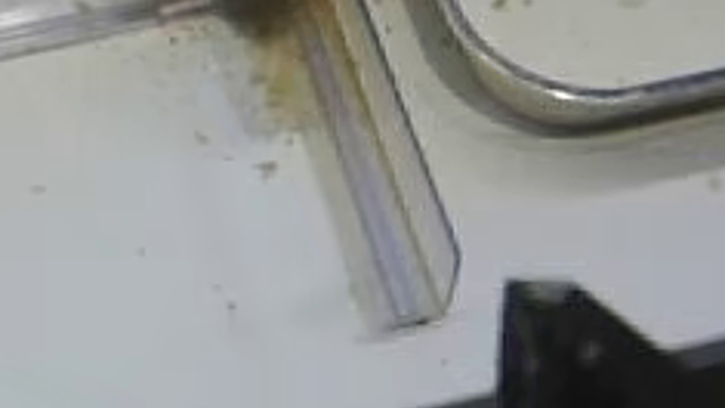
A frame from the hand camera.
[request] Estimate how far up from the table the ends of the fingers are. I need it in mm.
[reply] approximately 166 mm
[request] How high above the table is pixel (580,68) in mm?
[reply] approximately 0 mm
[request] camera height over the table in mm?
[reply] approximately 283 mm
